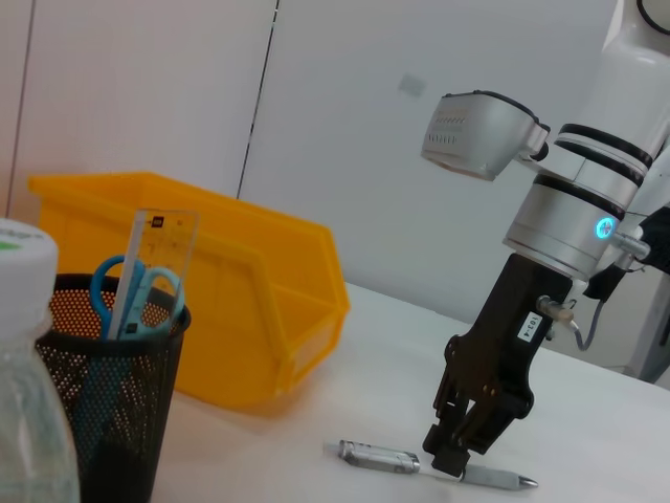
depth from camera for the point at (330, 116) 83.5 centimetres from the camera.
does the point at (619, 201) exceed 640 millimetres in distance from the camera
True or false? false
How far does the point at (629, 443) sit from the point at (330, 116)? approx 51.2 centimetres
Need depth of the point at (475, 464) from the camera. 45.6 centimetres, roughly.
